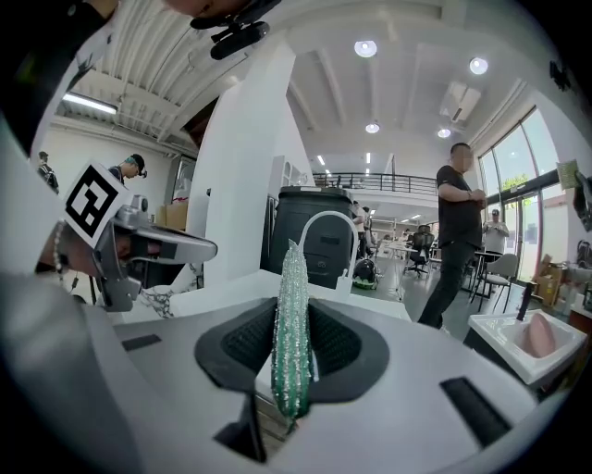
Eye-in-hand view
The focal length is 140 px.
Estimate depth: pixel <321, 130>.
A: 4.80m
B: 8.56m
A
which is deeper pixel <262, 205> or pixel <370, 139>
A: pixel <370, 139>
B: pixel <262, 205>
A
Is the separation between pixel <344, 112> and the camera under 2.3m?
A: Yes
B: No
B
Pixel <415, 220> or pixel <320, 343>: which one is nearer the camera?
A: pixel <415, 220>
B: pixel <320, 343>
B
Please tell me the depth of pixel <367, 148> as seen from the camera.
A: 2.67m
B: 4.66m
B
Distance, pixel <262, 205> to pixel <415, 220>?
A: 10.48m
B: 29.28m
C: 6.27m
D: 17.51m
C
